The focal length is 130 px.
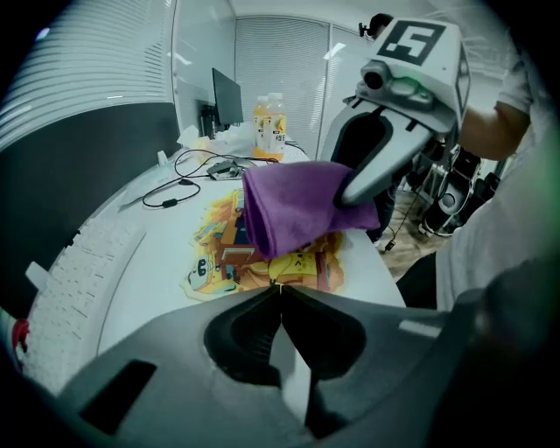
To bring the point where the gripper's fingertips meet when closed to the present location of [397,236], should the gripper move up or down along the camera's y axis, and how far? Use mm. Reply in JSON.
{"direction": "down", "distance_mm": 131}

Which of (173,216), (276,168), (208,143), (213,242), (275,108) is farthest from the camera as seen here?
(208,143)

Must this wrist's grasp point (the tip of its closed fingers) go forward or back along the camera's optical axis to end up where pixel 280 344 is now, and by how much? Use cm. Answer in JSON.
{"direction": "back", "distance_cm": 3.0}

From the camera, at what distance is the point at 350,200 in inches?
4.25

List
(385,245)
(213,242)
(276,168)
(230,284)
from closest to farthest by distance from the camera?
1. (276,168)
2. (230,284)
3. (213,242)
4. (385,245)

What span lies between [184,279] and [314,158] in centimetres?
216.8

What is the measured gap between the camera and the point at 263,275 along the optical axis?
123 millimetres

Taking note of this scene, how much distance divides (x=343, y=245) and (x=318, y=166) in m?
0.103

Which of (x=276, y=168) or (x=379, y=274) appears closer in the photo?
(x=276, y=168)

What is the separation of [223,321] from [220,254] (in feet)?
0.317

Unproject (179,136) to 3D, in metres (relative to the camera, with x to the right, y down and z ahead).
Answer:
(-0.487, -0.416, 0.481)

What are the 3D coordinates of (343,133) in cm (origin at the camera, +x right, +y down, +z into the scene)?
(6.5, -9.1, 11.4)

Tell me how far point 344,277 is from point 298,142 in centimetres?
201.6

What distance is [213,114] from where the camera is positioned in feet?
1.655

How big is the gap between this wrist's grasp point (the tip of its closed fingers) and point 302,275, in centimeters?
2.0

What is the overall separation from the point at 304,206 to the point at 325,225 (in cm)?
3.2

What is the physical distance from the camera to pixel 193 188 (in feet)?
0.835

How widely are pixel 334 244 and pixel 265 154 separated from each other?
0.358m

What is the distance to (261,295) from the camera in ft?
0.292

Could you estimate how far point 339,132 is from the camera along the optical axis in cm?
11.8

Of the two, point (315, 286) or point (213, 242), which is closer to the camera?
point (315, 286)

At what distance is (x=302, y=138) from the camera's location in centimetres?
169.6

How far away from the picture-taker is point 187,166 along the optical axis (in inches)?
14.30

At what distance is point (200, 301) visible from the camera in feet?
0.322

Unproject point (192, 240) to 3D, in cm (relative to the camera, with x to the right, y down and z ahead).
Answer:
(-11.2, 2.4, 15.0)

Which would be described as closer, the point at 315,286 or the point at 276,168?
the point at 276,168

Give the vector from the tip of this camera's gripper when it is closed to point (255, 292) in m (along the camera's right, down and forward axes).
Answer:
(-0.027, 0.002, -0.016)
